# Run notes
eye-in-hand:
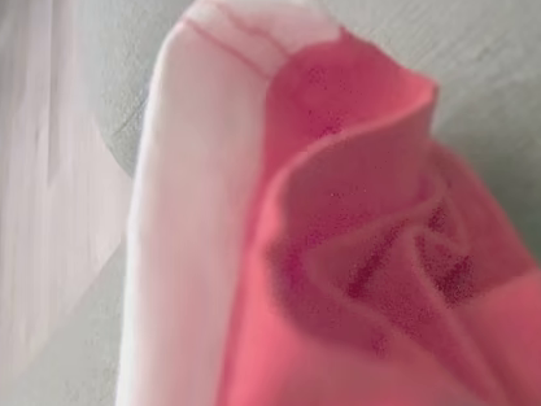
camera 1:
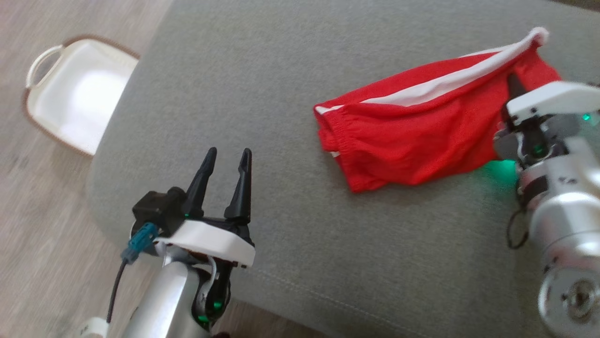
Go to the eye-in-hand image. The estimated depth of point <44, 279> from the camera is 5.4 feet.
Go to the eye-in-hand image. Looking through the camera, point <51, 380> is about 1.0 feet away.
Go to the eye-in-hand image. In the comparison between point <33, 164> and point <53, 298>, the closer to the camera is point <53, 298>.
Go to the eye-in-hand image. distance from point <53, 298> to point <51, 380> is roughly 4.3 feet
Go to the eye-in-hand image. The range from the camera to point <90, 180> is 5.1 feet.
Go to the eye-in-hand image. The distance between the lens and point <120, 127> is 1.5 feet.
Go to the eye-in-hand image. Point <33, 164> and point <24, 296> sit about 1.5 feet from each other.
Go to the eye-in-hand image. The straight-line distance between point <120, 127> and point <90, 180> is 3.7 feet.
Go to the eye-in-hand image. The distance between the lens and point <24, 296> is 5.8 feet.
